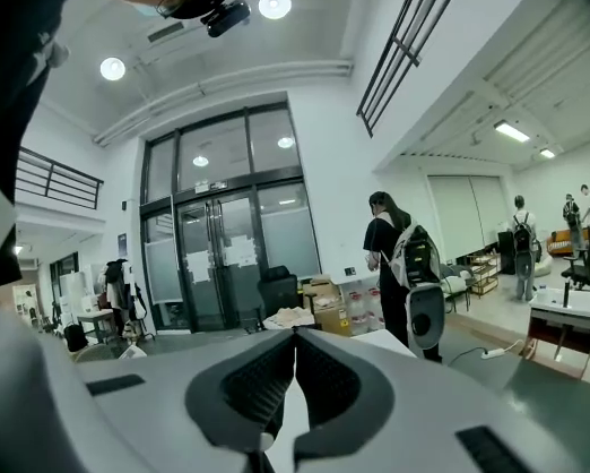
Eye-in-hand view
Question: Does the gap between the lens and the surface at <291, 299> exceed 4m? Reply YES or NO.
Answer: NO

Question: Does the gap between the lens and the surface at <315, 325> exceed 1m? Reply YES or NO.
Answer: YES

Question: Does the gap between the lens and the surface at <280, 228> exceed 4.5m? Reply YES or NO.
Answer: NO

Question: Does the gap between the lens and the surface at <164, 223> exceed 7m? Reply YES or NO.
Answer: NO

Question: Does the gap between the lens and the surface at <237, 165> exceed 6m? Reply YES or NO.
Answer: NO

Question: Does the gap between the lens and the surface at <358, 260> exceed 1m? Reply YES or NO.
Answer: YES

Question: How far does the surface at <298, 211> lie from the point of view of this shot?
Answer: ~3.02m

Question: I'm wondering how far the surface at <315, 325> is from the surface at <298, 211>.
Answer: ~2.00m

